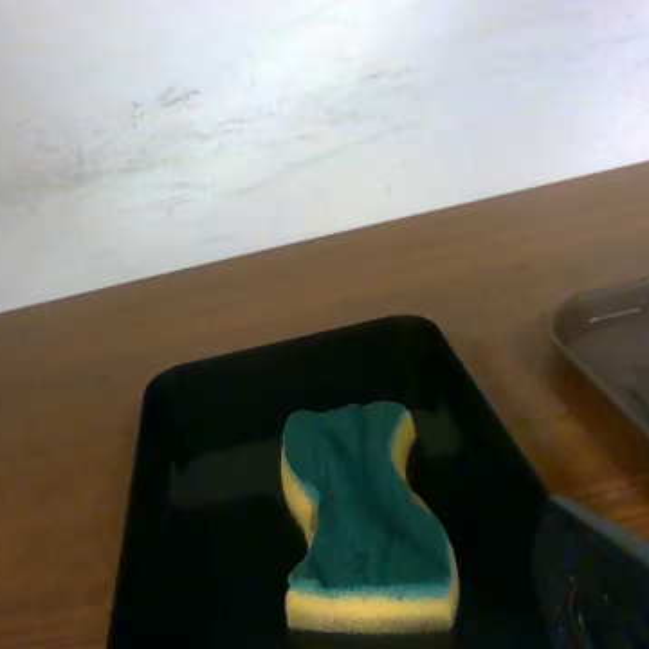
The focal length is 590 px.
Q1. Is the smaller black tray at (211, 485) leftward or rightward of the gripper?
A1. left

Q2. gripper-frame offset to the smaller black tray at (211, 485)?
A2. 2.1 centimeters left, 16.5 centimeters down and 19.9 centimeters forward

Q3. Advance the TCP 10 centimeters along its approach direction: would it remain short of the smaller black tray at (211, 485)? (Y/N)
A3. Y

